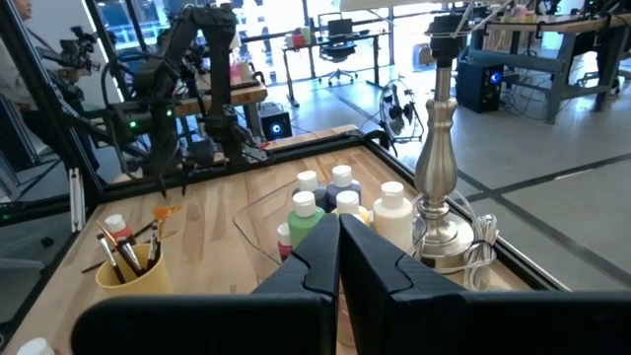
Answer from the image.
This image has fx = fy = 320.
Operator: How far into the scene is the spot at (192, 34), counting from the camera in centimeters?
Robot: 70 centimetres
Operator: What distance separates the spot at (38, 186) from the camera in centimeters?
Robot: 242 centimetres
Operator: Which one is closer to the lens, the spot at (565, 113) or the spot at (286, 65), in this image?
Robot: The spot at (565, 113)
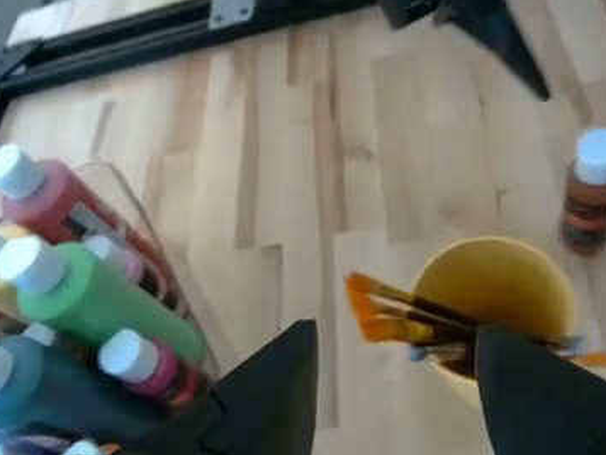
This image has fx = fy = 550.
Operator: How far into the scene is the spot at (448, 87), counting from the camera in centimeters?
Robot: 50 centimetres
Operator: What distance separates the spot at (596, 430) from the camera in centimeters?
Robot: 6 centimetres
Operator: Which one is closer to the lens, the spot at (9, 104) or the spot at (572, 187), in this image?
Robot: The spot at (572, 187)
